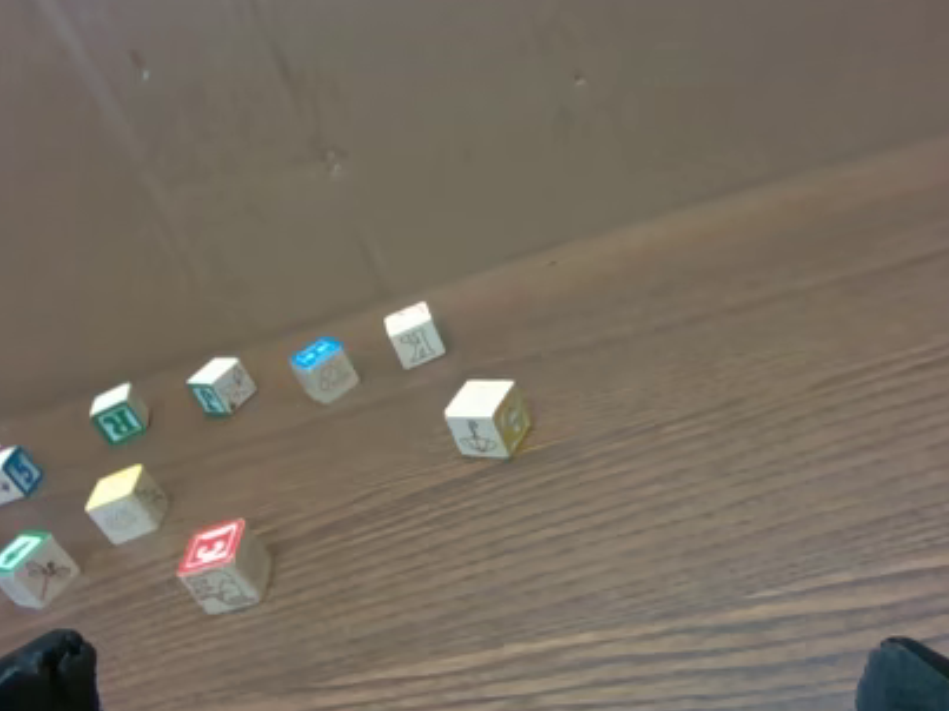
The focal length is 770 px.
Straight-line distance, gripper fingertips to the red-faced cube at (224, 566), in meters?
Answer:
0.292 meters.
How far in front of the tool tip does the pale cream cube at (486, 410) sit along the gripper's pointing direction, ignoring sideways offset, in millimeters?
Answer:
274 millimeters.
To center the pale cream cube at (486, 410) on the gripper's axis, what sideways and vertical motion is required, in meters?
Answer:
0.007 meters to the left and 0.095 meters down.
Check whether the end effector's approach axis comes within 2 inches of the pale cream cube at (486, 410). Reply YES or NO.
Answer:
NO.
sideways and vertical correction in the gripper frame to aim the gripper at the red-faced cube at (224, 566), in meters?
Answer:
0.128 meters to the left and 0.148 meters down.
